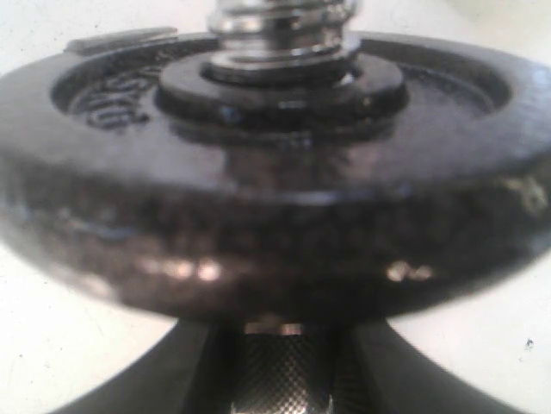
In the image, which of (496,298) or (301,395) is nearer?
(301,395)

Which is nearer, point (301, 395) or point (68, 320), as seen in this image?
point (301, 395)

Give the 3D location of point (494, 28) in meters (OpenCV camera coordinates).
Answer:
(0.101, -0.073, 0.196)

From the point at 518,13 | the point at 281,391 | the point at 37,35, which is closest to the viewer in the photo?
the point at 281,391

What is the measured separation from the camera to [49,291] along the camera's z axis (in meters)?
0.167

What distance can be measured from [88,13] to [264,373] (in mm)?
140

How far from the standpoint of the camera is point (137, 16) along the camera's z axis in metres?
0.160

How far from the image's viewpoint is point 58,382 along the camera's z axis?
17.0 centimetres

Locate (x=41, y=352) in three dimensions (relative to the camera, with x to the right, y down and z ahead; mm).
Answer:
(-91, 64, 168)

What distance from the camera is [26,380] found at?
0.547 feet

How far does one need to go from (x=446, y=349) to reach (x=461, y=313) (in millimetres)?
19

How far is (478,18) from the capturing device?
0.636 ft

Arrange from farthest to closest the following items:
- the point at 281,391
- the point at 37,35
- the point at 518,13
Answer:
the point at 518,13 → the point at 37,35 → the point at 281,391

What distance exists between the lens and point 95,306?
0.563ft

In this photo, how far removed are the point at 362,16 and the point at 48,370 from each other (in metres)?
0.192

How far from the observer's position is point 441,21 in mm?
191

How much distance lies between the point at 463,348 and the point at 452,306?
2.2 centimetres

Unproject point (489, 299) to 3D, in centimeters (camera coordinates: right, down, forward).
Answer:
(10.8, 5.6, 21.5)

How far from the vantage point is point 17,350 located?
0.543ft

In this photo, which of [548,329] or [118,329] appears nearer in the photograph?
[118,329]

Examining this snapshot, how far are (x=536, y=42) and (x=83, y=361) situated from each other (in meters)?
0.245

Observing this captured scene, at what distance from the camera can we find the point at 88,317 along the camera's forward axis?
172mm

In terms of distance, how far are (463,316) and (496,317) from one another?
1.9 cm
